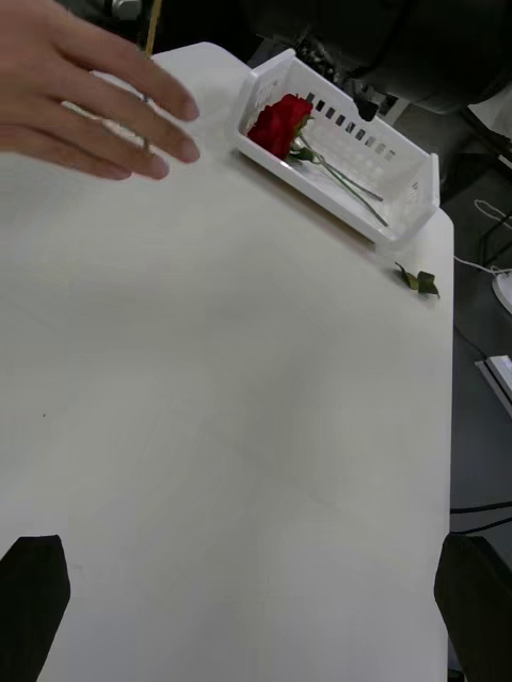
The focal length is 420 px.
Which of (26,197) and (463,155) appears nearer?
(26,197)

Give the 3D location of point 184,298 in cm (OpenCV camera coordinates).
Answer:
(-7.8, -4.7, 46.9)

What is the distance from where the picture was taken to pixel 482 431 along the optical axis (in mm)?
1903

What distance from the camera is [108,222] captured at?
1.586 ft

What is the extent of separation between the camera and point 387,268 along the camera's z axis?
72.9 centimetres

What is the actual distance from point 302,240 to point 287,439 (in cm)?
34.6

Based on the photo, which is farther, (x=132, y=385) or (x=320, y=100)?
(x=320, y=100)

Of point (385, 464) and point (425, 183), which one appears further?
point (425, 183)

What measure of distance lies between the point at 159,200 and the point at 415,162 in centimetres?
58.0

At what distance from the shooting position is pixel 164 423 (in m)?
0.374

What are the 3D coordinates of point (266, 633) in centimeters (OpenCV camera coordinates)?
(0.9, 22.3, 31.4)

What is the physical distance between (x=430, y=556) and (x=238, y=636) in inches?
8.86

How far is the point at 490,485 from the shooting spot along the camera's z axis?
1.724m

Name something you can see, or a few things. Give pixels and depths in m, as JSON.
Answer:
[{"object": "red flower", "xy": [280, 123], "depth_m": 0.688}, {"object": "small leaf", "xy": [419, 281], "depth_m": 0.726}]

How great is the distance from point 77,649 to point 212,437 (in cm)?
18.1

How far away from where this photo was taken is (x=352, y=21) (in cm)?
19.7

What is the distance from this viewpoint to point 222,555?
1.089 ft

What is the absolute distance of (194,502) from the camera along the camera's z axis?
34.6 centimetres
